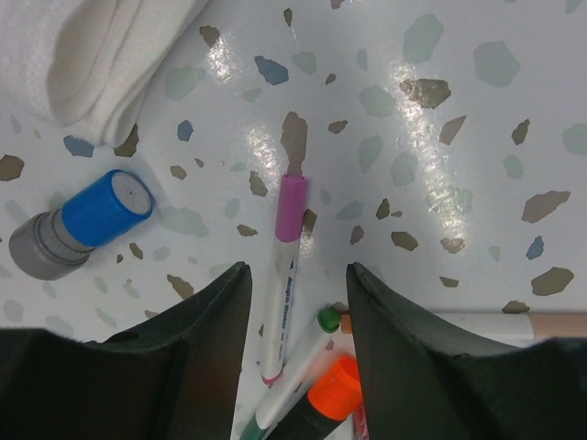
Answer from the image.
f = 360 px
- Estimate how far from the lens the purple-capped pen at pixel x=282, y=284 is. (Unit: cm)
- The camera is 18.4 centimeters from the purple-capped pen at pixel x=282, y=284.
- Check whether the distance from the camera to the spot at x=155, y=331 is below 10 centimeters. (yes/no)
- yes
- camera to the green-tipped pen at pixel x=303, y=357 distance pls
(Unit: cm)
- Maybe 20.2 centimeters.
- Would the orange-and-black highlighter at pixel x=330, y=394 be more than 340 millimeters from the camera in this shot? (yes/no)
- no
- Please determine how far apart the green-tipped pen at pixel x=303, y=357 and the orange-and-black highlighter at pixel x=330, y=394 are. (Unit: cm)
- Looks like 2.4 centimeters.
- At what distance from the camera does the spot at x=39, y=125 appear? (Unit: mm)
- Approximately 176 millimeters.
